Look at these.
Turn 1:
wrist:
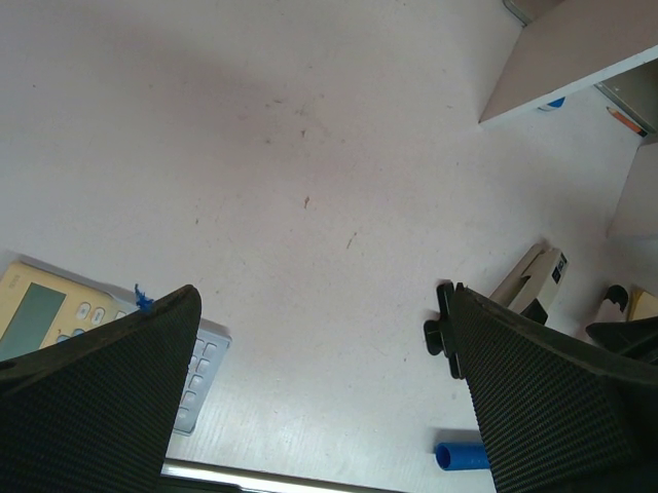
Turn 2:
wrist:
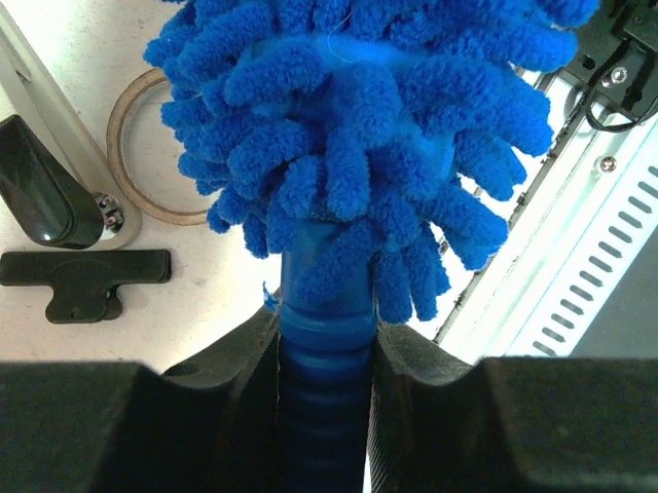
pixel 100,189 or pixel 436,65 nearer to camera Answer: Pixel 436,65 is closer.
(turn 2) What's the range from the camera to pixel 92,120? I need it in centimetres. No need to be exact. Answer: About 24 cm from the camera.
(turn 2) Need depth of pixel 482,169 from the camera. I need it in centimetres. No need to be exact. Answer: Around 9 cm.
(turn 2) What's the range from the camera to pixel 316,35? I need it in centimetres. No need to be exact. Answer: Looks like 8 cm.
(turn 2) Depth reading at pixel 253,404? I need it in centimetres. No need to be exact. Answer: I'd say 7 cm.
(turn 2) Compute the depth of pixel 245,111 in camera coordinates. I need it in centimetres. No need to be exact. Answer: Approximately 8 cm.
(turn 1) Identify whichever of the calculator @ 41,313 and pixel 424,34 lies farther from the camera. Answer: I'd go with pixel 424,34.
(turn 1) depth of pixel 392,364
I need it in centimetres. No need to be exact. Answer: It's about 40 cm away.
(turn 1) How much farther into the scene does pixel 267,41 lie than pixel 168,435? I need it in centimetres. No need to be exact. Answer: 24 cm behind.
